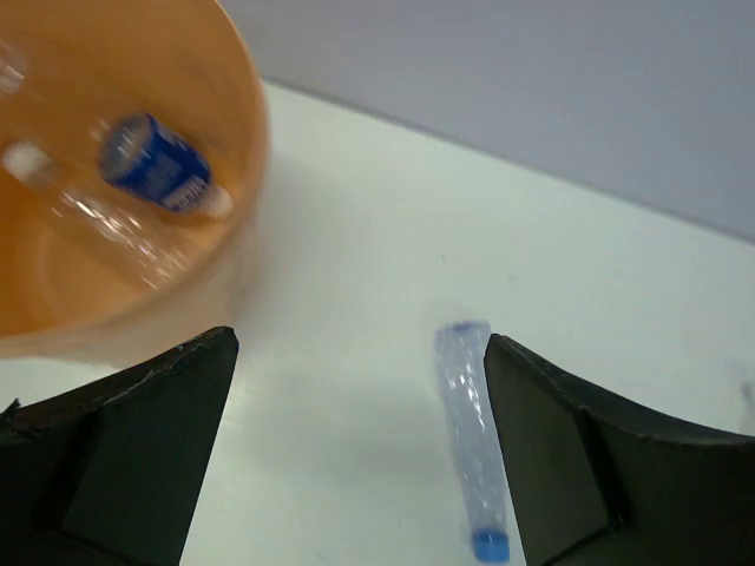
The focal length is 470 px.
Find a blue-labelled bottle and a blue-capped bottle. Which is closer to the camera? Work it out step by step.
Blue-labelled bottle: pixel (159, 171), depth ≈ 36.3 cm
Blue-capped bottle: pixel (471, 453), depth ≈ 45.8 cm
Depths: 36.3 < 45.8
Closer: blue-labelled bottle
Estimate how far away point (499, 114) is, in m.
0.489
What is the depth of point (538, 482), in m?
0.100
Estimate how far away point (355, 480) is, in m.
0.430
